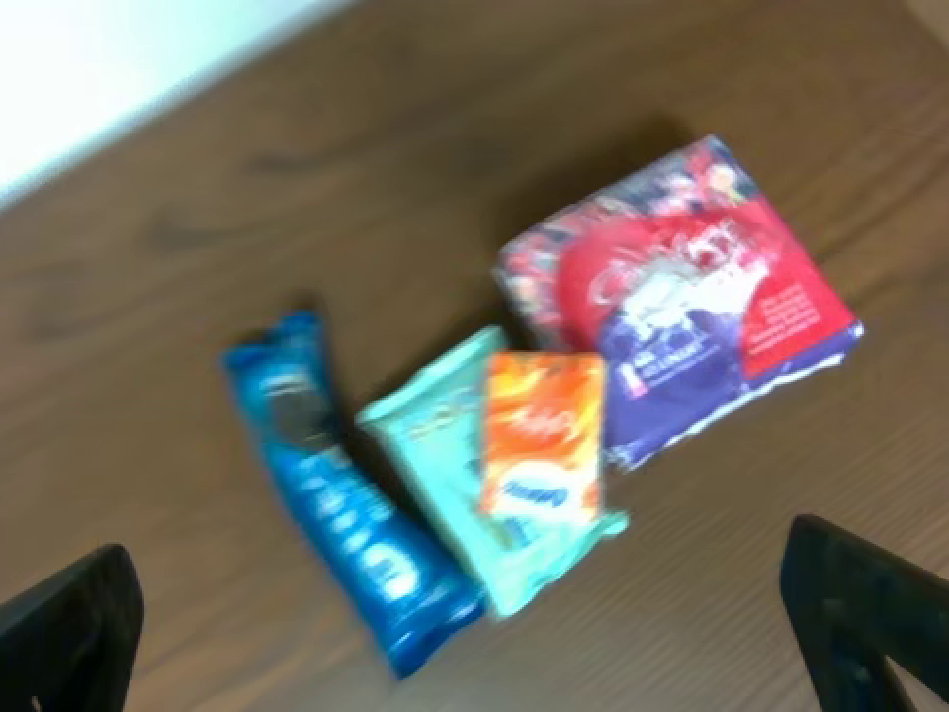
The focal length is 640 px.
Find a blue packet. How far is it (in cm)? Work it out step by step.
Location: (416, 596)
Opposite edges: (259, 342), (441, 644)
Size in pixels = sqrt((441 - 259)^2 + (644 - 342)^2) = 353 px
Actual size ≈ 18.6 cm
Depth = focal length * actual size / size in pixels = 640 * 18.6 / 353 = 33.7 cm
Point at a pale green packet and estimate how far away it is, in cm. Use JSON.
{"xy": [517, 552], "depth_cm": 31.1}
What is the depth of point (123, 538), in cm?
36.3
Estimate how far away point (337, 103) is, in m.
0.402
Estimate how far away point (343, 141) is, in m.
0.397
